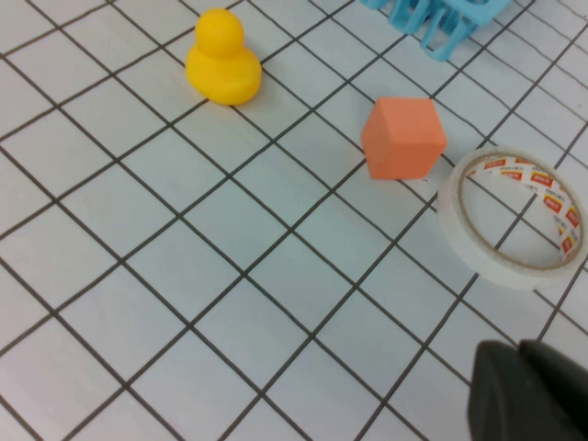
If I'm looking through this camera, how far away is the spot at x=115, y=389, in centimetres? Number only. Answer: 25.6
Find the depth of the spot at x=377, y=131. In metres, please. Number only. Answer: 0.338
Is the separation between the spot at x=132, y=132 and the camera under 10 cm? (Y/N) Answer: N
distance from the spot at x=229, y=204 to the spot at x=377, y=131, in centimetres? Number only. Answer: 10.1
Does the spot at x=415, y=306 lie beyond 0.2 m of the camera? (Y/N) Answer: Y
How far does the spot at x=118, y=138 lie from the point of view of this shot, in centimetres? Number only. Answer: 32.2
